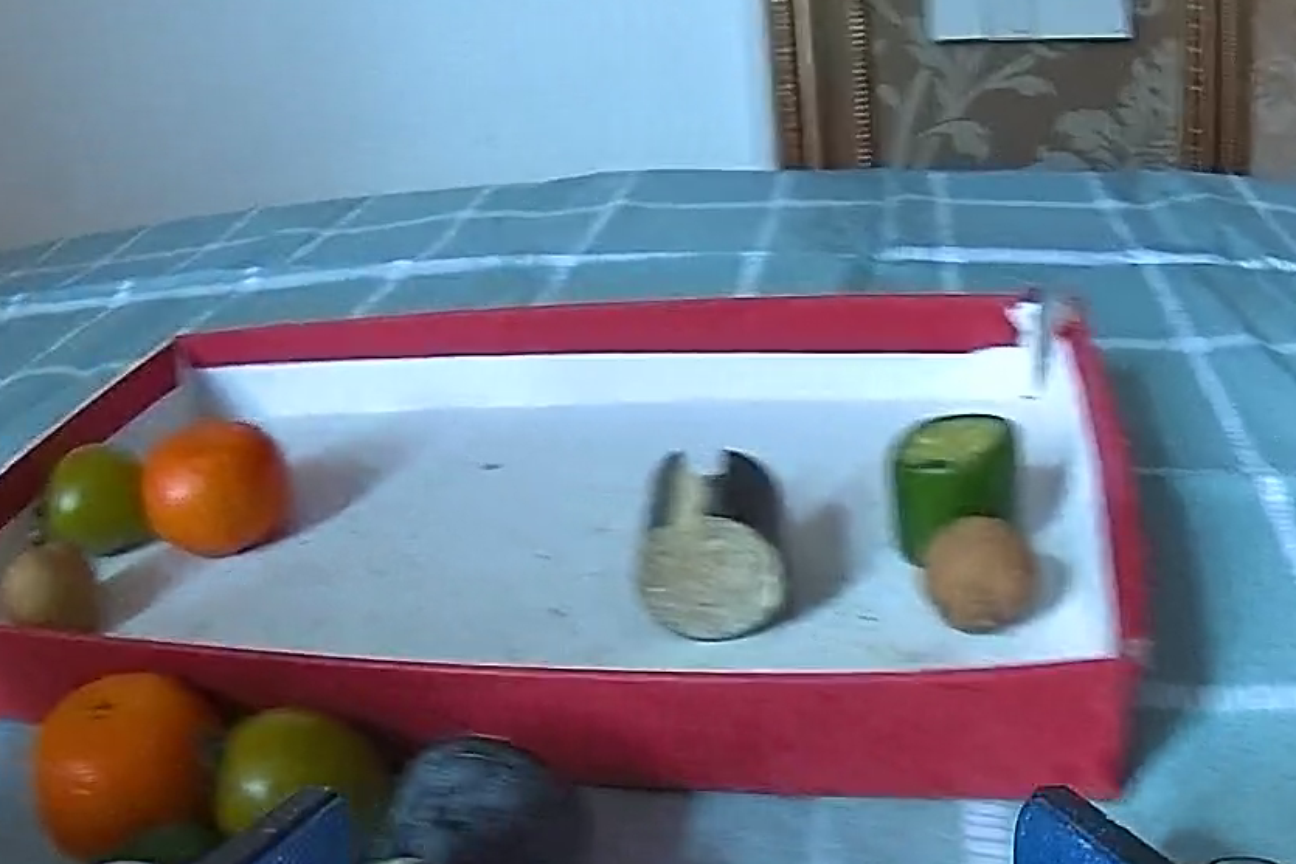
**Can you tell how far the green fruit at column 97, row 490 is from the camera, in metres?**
Close to 0.319 m.

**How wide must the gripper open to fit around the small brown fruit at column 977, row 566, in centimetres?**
Something like 2.6 cm.

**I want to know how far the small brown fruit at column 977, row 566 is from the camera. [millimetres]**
Its depth is about 252 mm.

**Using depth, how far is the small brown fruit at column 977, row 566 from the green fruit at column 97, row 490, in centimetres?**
Roughly 25.2 cm.

